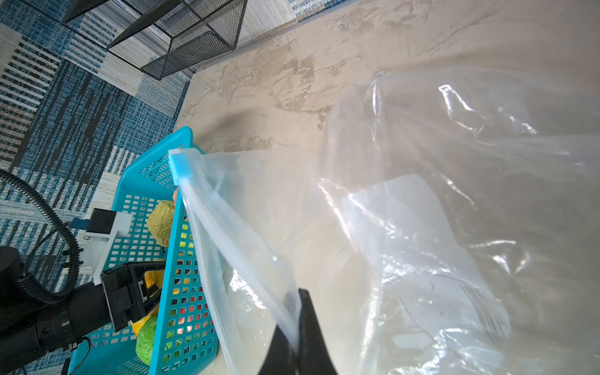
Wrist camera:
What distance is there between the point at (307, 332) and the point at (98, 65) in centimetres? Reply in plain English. Best guess: 77.1 centimetres.
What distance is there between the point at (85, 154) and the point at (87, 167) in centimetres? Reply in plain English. Best guess: 3.1 centimetres.
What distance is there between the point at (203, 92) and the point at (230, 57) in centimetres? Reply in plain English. Best guess: 11.3 centimetres.
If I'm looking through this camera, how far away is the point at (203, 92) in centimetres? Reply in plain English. It's about 57.8 centimetres away.
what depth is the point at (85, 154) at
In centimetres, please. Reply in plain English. Close to 53.4 centimetres.
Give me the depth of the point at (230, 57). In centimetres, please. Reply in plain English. About 54.6 centimetres.
